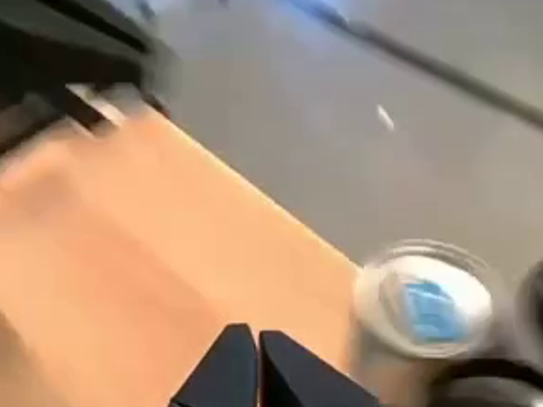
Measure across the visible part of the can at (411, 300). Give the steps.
True size: about 5.1 cm
Endpoints: (355, 300), (499, 300)
Size in the image = 499 - 355 = 144 px
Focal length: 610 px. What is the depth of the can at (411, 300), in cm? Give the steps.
Distance = focal length * true size / size in the image = 610 * 5.1 / 144 = 21.6 cm
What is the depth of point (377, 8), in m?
2.172
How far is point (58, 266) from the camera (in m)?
0.419
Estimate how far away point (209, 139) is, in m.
1.881
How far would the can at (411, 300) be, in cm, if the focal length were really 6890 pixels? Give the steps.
Distance = focal length * true size / size in the image = 6890 * 5.1 / 144 = 244.0 cm
